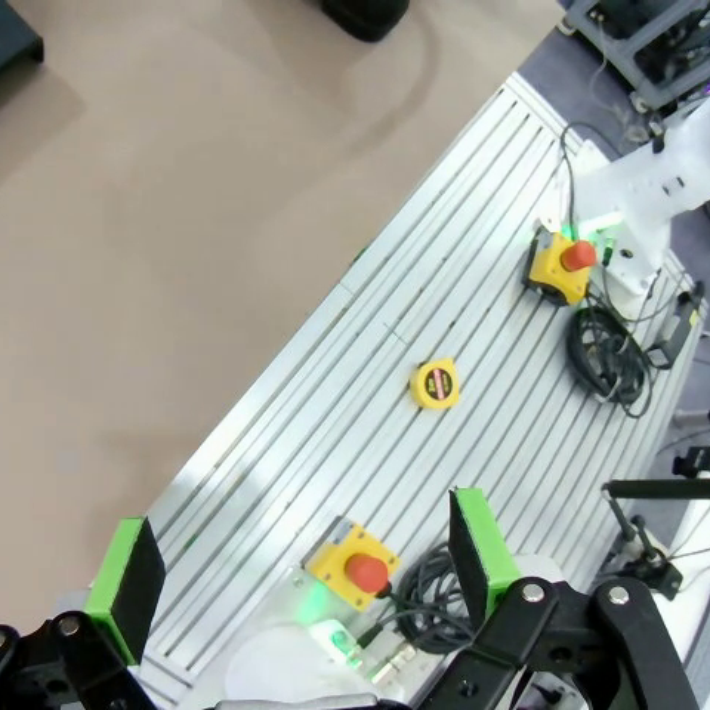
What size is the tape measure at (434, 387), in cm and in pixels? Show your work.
True span ≈ 5.9 cm
Edges: (434, 360), (434, 408)
Span in pixels = 408 - 360 = 48 px
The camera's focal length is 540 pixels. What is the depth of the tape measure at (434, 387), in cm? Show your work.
Distance = focal length · true span / span in pixels = 540 · 5.9 / 48 = 66.4 cm
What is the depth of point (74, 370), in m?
0.422
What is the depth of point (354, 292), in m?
0.647
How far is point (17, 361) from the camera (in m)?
0.409
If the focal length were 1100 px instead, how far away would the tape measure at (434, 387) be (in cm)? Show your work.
Distance = focal length · true span / span in pixels = 1100 · 5.9 / 48 = 135.2 cm
